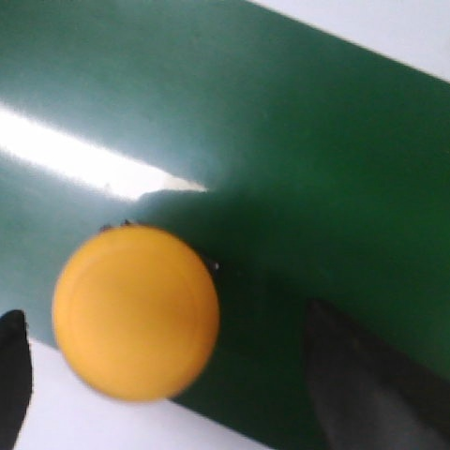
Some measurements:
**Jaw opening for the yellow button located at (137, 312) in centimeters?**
4.4 centimeters

